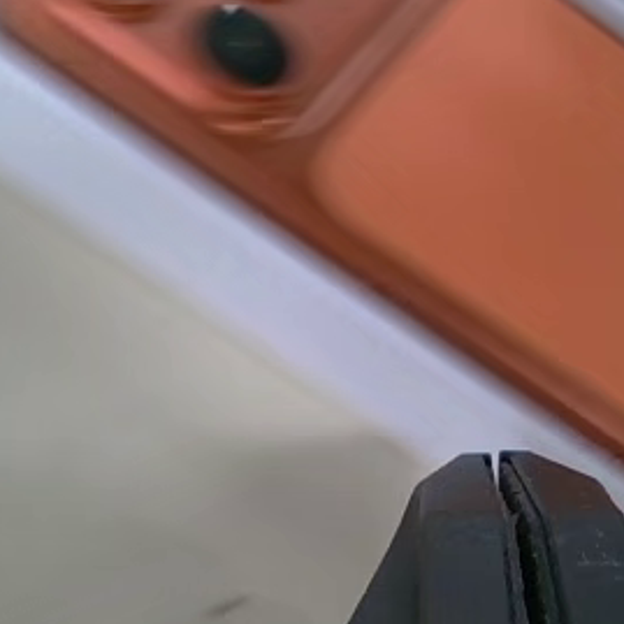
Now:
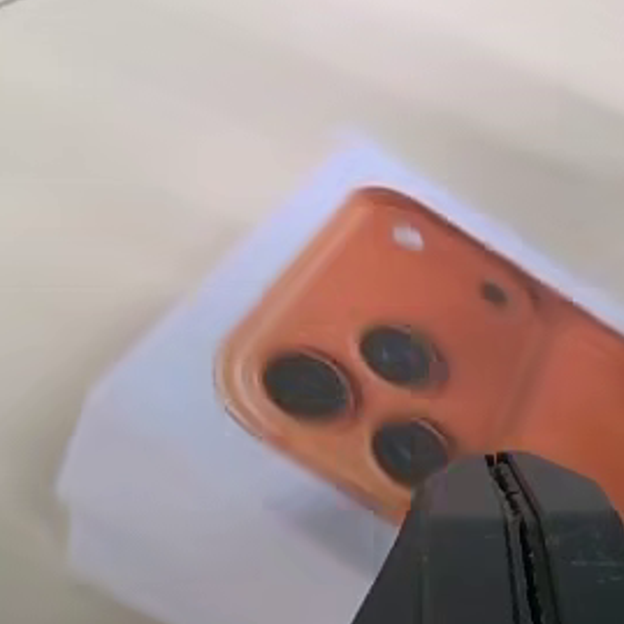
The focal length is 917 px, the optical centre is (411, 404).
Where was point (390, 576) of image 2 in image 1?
on the gripper
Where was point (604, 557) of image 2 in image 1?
on the gripper
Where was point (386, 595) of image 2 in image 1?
on the gripper
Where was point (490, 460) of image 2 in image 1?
on the gripper
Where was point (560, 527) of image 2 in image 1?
on the gripper
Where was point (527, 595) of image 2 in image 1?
on the gripper
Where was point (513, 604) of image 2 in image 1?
on the gripper
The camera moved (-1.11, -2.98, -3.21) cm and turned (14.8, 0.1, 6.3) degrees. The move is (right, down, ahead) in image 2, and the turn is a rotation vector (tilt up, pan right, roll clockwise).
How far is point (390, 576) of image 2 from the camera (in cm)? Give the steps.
Match in image 1: it moves with the camera, so can't triangulate
Depth: about 7.4 cm
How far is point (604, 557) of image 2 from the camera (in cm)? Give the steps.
Match in image 1: it moves with the camera, so can't triangulate
Depth: about 7.2 cm
